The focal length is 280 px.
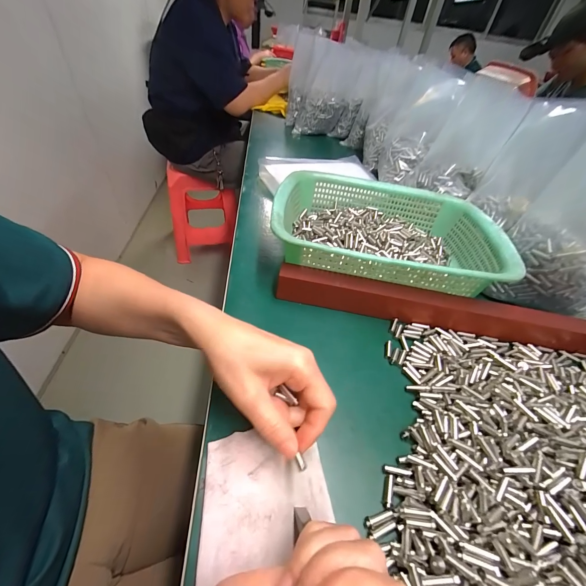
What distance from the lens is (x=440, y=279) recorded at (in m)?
0.316

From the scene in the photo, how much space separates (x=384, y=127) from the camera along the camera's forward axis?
2.186ft

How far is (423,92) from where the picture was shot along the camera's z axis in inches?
22.66

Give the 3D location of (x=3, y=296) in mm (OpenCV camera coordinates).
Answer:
(-197, 2, 190)

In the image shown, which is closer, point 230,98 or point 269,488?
point 269,488

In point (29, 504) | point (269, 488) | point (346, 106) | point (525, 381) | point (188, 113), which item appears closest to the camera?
point (269, 488)

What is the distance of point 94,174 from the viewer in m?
1.528

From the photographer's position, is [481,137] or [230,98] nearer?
[481,137]

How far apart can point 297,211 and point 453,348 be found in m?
0.300

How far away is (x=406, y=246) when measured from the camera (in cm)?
39.6

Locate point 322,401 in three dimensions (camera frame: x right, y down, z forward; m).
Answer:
(0.020, 0.075, 0.191)

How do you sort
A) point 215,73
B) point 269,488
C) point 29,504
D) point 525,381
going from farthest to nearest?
point 215,73, point 525,381, point 29,504, point 269,488

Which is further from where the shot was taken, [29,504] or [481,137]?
[481,137]

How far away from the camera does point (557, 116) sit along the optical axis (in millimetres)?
344

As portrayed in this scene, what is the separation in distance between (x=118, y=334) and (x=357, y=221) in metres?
0.335

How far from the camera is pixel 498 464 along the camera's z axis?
210mm

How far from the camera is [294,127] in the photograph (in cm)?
84.6

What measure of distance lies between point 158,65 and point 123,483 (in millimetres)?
1210

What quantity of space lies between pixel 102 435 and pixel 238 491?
298 mm

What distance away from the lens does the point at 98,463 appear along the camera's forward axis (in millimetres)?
348

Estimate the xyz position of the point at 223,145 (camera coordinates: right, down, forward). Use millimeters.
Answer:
(-291, -619, 1165)

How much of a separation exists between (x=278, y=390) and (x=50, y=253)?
23.1cm

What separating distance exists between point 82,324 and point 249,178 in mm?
405
